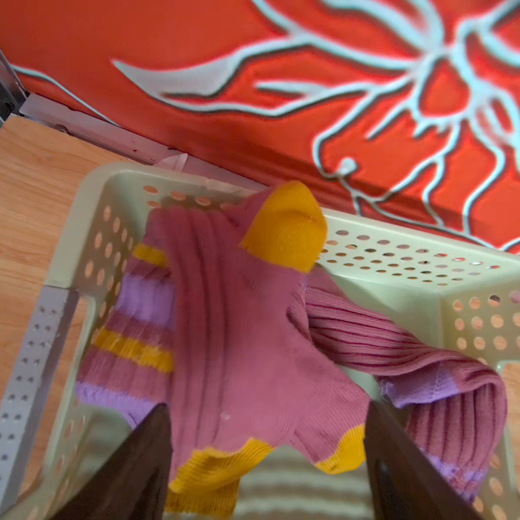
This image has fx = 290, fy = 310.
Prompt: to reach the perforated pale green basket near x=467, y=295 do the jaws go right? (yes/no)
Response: yes

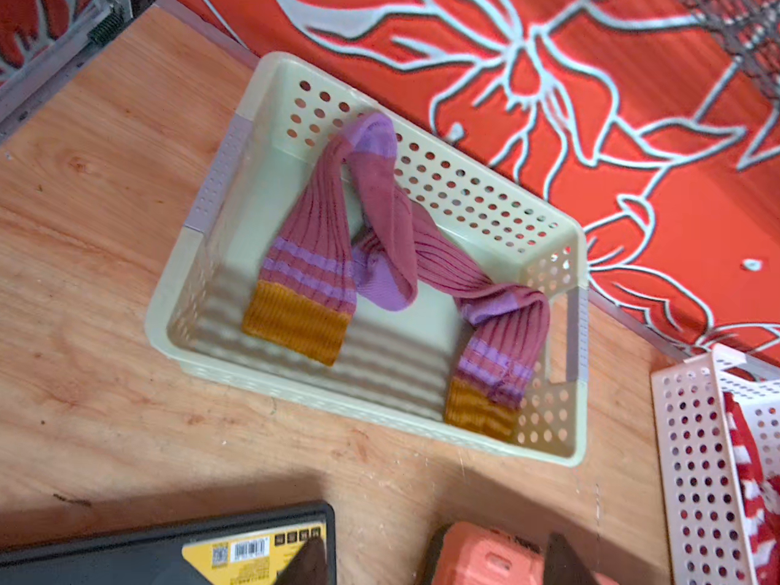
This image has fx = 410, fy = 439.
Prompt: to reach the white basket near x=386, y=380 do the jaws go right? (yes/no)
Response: no

